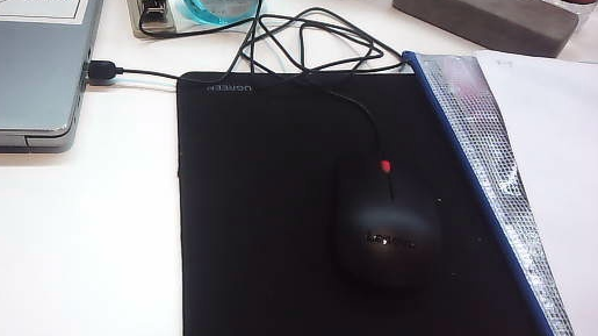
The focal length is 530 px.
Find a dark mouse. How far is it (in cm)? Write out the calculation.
Position in the image: (387, 233)
Edge pixels: (336, 224), (439, 224)
Apparent size = 439 - 336 = 103 px
Physical size ~ 5.9 cm
Distance = focal length * physical size / apparent size = 530 * 5.9 / 103 = 30.4 cm
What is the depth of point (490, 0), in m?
0.503
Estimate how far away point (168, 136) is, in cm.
38.2
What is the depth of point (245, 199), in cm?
34.1
